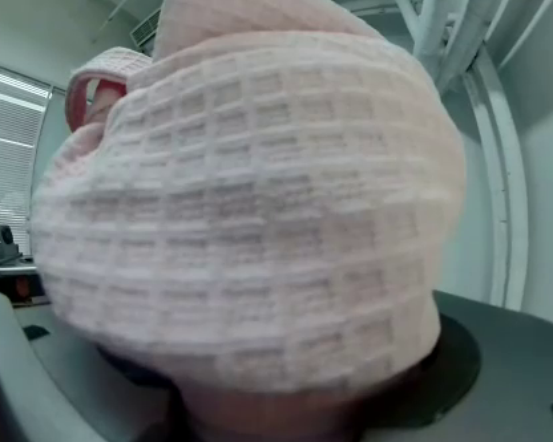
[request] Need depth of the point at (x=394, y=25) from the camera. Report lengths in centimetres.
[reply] 95.8 centimetres
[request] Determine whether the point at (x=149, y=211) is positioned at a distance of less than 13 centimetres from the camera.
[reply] yes
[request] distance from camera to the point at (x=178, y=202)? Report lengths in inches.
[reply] 2.6 inches
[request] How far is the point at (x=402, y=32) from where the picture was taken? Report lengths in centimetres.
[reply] 94.5 centimetres
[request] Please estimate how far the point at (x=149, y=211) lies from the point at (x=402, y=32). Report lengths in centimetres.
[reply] 193.3 centimetres
